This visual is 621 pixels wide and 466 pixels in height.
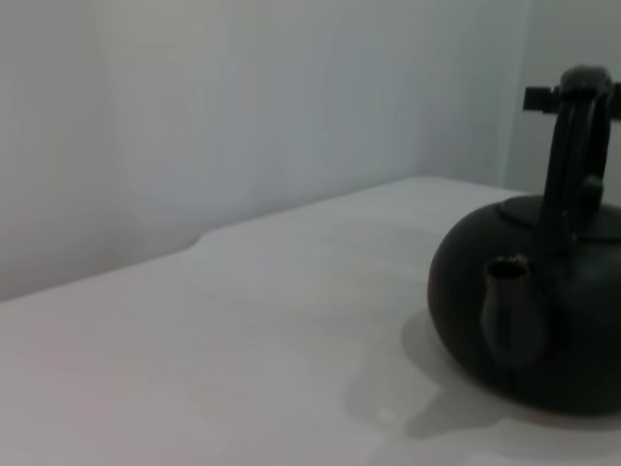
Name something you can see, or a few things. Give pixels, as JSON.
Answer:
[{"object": "teapot", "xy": [543, 311]}]

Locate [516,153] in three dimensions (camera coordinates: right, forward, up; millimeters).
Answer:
(306, 858, 118)

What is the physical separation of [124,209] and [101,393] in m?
0.17

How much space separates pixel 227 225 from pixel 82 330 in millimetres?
189

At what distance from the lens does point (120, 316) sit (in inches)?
16.10

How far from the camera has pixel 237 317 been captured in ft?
1.34

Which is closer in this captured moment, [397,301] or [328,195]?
[397,301]

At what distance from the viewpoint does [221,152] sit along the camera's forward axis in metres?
0.51

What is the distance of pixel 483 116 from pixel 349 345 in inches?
21.14

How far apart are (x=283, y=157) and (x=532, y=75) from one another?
0.43 metres

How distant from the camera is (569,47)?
77.4cm

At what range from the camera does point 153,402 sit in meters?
0.32

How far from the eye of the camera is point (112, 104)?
0.43 metres

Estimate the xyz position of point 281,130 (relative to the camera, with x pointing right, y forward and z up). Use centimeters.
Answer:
(-2.1, 55.3, 9.8)

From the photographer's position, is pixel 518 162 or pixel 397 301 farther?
pixel 518 162

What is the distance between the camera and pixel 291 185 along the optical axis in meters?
0.58

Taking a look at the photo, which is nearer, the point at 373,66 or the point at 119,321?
the point at 119,321

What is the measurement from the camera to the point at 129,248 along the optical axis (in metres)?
0.47
